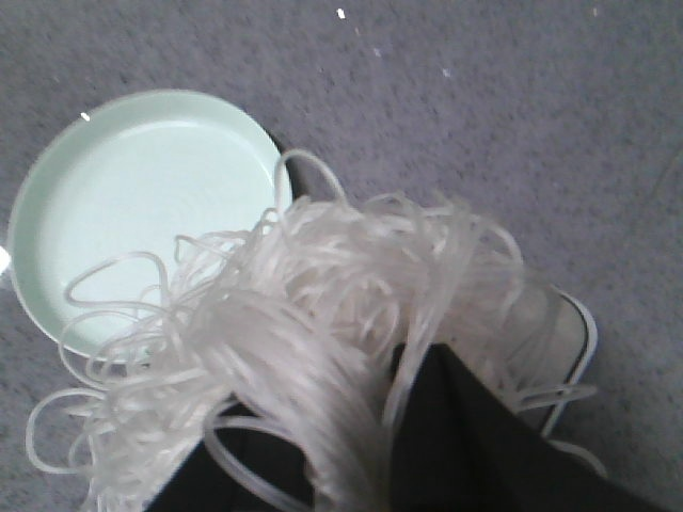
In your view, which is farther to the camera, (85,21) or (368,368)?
(85,21)

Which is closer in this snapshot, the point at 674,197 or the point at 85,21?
the point at 674,197

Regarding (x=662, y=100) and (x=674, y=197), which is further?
(x=662, y=100)

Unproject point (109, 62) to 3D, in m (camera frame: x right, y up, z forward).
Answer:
(-0.178, 0.141, 0.413)

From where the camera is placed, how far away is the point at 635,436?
28.2 cm

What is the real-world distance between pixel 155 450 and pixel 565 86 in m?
0.35

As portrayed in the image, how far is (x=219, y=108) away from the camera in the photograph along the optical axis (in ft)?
1.19

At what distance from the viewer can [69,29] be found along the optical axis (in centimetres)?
43.0

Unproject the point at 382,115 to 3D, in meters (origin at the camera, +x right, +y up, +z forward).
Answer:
(0.031, 0.091, 0.373)

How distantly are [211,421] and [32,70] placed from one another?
430 millimetres

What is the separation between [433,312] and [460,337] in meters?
0.04

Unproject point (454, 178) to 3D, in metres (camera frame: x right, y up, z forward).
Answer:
(0.077, 0.043, 0.350)

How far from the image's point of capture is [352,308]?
0.12 m

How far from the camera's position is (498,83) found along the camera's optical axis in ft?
1.23

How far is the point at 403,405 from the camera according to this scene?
9.8 cm

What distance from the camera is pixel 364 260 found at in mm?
133

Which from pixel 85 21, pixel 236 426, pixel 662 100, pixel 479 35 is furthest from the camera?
pixel 85 21

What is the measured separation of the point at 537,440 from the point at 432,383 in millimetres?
21

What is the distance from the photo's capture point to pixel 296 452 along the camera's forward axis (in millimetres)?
88

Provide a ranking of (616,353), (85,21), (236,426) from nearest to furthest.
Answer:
(236,426) < (616,353) < (85,21)

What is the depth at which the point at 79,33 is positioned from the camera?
0.43m

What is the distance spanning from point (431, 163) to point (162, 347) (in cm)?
24.2
